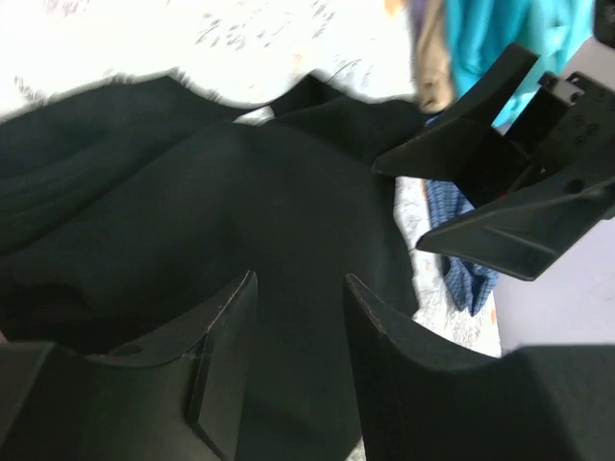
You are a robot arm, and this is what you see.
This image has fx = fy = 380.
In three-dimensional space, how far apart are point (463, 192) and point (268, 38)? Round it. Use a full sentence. Between point (463, 192) and point (268, 38), the distance is 18 cm.
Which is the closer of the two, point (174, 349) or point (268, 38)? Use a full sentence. Of the two, point (174, 349) and point (268, 38), the one nearest the camera is point (174, 349).
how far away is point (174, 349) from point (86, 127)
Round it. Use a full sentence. The real-world distance between point (86, 127) and point (174, 349) is approximately 13 cm.
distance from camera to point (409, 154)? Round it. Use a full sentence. Along the camera's viewing axis, point (409, 154) is 26 cm out.
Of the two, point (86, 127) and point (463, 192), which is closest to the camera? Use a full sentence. Checking point (86, 127) against point (463, 192), the one with less depth is point (86, 127).
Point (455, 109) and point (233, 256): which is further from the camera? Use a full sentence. Between point (455, 109) and point (233, 256), the one lying at greater depth is point (455, 109).
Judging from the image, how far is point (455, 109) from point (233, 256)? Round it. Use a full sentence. The segment joining point (455, 109) and point (233, 256) has a length of 18 cm.
